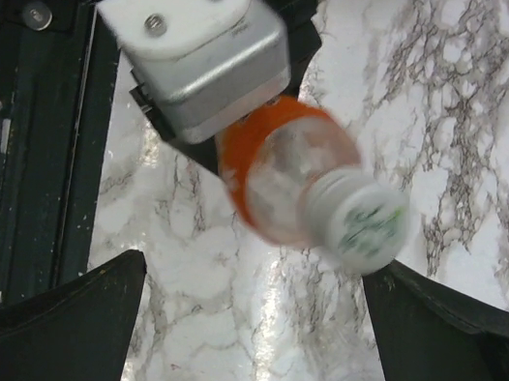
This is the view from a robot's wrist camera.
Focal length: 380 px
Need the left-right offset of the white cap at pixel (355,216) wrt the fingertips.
3.1 cm to the right, more or less.
